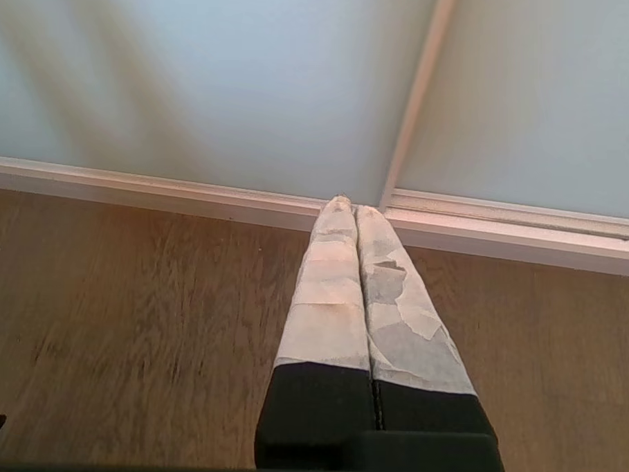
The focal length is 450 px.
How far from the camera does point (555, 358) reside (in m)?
0.711

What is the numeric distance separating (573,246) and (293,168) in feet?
1.539

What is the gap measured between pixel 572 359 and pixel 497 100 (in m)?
0.463

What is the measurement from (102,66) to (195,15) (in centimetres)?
15.9

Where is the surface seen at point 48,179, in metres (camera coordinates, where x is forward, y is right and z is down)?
(0.776, -0.469, -0.099)

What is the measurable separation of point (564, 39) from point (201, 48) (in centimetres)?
36.6

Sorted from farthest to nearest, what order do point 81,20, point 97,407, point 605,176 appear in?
point 97,407 > point 605,176 > point 81,20

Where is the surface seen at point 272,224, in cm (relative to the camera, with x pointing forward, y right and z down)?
(79.3, -7.5, -2.0)

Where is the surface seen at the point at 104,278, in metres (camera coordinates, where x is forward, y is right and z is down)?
(0.749, -0.355, 0.072)

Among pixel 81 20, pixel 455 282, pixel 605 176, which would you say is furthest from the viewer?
pixel 455 282

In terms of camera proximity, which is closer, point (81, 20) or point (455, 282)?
point (81, 20)

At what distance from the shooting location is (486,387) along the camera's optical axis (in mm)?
688

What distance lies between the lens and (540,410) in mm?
676

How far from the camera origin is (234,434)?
0.648 metres

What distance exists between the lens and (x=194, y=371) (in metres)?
0.686

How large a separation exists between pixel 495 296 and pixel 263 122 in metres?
0.479

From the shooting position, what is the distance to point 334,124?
1.840 feet

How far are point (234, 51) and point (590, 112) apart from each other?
15.49 inches

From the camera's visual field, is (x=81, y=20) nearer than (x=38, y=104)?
Yes

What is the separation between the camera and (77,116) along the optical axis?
0.627m

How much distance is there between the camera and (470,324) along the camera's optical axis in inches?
28.72

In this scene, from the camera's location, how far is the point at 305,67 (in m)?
0.489

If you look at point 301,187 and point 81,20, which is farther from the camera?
point 301,187
